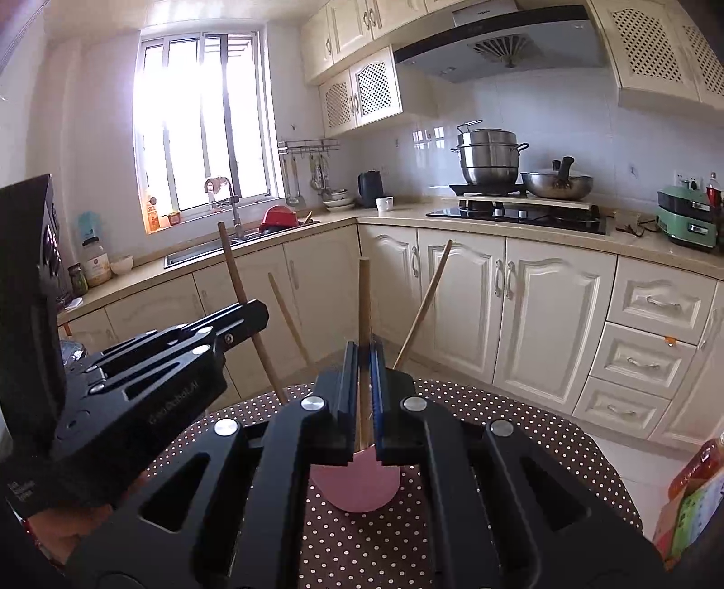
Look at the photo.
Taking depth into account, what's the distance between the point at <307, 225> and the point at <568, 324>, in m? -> 1.22 m.
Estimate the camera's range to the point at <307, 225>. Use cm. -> 137 cm.
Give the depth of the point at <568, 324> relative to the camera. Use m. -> 0.76 m.
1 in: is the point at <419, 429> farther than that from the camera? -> Yes.
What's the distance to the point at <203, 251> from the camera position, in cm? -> 115 cm.
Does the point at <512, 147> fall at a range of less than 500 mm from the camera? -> No.
